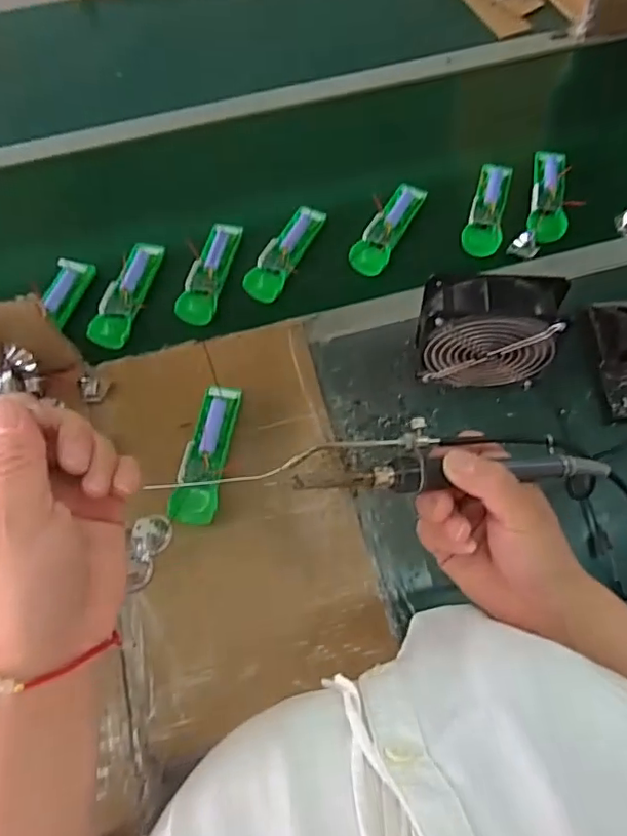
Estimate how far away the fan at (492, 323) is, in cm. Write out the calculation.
Edges: (416, 326), (566, 326)
Actual size ≈ 17.6 cm
Size in pixels = 566 - 416 = 150 px
Focal length ≈ 580 px
Depth = focal length * actual size / size in pixels = 580 * 17.6 / 150 = 68.1 cm
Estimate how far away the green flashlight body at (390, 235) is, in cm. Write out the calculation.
Edges: (411, 186), (359, 274)
Actual size ≈ 14.5 cm
Size in pixels = sqrt((411 - 359)^2 + (274 - 186)^2) = 102 px
Depth = focal length * actual size / size in pixels = 580 * 14.5 / 102 = 82.5 cm
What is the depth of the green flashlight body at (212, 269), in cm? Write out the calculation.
Edges: (231, 225), (188, 325)
Actual size ≈ 15.0 cm
Size in pixels = sqrt((231 - 188)^2 + (325 - 225)^2) = 109 px
Depth = focal length * actual size / size in pixels = 580 * 15.0 / 109 = 79.8 cm
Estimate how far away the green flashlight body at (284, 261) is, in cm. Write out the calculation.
Edges: (312, 208), (254, 300)
Actual size ≈ 15.2 cm
Size in pixels = sqrt((312 - 254)^2 + (300 - 208)^2) = 109 px
Depth = focal length * actual size / size in pixels = 580 * 15.2 / 109 = 80.9 cm
